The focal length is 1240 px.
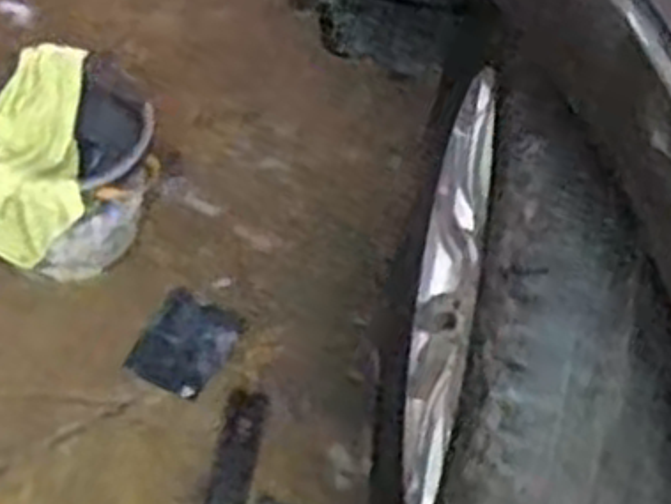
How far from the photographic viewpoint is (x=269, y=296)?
1.750 meters

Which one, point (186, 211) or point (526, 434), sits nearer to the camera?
point (526, 434)

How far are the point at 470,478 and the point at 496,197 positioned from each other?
0.232 m

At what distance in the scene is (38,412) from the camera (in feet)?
5.413

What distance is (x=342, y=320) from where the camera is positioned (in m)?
1.715

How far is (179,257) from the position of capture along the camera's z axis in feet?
5.901

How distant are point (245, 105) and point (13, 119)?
0.475m

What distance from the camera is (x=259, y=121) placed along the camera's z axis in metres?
1.986

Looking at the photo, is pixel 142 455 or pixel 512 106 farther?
pixel 142 455

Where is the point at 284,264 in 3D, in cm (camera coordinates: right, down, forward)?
(-7.2, 1.7, 180.4)

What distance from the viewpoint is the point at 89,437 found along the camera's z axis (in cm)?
164.1

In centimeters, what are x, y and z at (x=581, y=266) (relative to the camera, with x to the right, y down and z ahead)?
(19.1, 1.1, 95.6)

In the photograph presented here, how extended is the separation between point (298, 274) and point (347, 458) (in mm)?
283

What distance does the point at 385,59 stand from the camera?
150.7cm

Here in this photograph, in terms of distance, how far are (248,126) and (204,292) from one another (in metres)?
0.356

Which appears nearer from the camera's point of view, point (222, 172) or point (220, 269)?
point (220, 269)

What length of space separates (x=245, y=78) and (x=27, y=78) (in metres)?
0.450

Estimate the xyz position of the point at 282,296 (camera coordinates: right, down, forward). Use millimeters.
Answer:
(-72, 60, 1746)

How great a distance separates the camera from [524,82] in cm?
103.1

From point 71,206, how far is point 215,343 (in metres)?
0.286

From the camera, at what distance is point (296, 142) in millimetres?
1998

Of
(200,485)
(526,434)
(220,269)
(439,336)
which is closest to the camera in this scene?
(526,434)

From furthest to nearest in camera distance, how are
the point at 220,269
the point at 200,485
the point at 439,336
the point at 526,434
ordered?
the point at 220,269 > the point at 200,485 > the point at 439,336 > the point at 526,434
